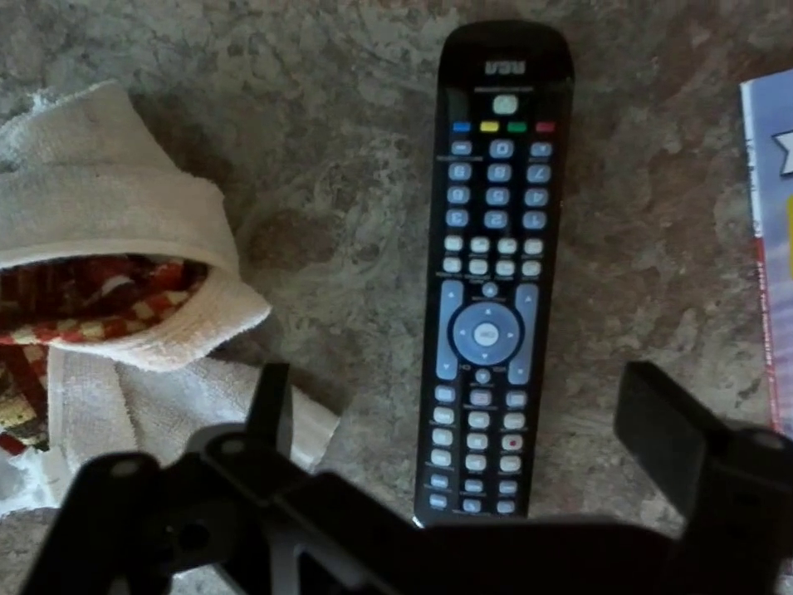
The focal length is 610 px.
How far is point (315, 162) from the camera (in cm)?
25.4
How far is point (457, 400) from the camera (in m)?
0.23
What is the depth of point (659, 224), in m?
0.24
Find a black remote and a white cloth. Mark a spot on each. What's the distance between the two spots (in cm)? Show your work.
Black remote: at (493, 240), depth ≈ 21.0 cm
White cloth: at (92, 199), depth ≈ 19.9 cm
Offset in the image plane ≈ 13.4 cm
Depth offset = 21.0 - 19.9 = 1.1 cm
Total distance = √(offset in the image plane² + depth offset²) = √(13.4² + 1.1²) = 13.4 cm
